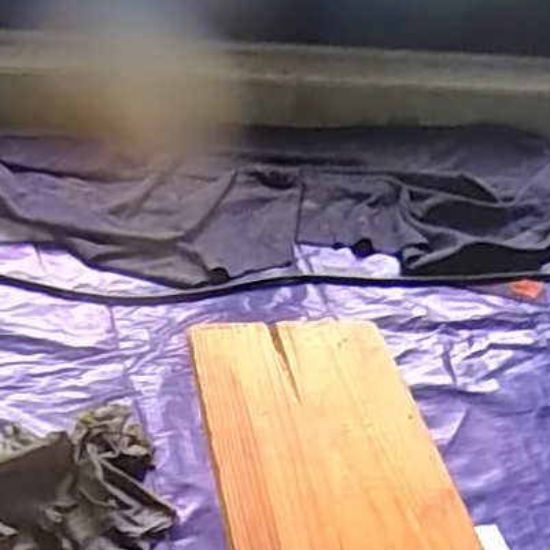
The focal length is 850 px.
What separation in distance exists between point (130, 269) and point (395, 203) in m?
0.55

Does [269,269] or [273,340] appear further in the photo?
[269,269]

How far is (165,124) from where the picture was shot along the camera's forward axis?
5.447 feet

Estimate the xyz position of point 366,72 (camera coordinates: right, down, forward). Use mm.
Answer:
(184, -413, 1801)

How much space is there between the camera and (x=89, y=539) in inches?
37.34

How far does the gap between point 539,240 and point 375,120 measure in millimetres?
423

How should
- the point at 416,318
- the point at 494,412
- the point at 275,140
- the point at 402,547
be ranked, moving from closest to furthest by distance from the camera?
the point at 402,547
the point at 494,412
the point at 416,318
the point at 275,140

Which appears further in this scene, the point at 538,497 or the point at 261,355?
the point at 538,497

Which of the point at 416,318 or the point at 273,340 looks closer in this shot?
the point at 273,340

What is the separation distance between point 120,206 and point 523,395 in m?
0.73

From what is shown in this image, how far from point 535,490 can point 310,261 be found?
1.743 feet

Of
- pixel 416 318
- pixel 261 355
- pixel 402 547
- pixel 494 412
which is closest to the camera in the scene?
pixel 402 547

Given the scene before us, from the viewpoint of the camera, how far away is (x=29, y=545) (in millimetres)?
904

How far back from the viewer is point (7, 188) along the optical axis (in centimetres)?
142.5

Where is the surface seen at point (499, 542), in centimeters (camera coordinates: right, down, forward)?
(28.0, 33.5, 107.4)

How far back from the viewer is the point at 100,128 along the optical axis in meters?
1.63

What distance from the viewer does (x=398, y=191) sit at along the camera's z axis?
165.5 cm

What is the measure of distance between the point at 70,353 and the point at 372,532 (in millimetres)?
769

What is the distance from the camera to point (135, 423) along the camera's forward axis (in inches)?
43.25

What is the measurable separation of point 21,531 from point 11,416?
0.690 ft

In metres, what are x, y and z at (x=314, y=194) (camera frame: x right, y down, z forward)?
(0.072, -0.149, 1.611)

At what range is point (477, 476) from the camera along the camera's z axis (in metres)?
1.16

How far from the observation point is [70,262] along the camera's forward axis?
1.34m
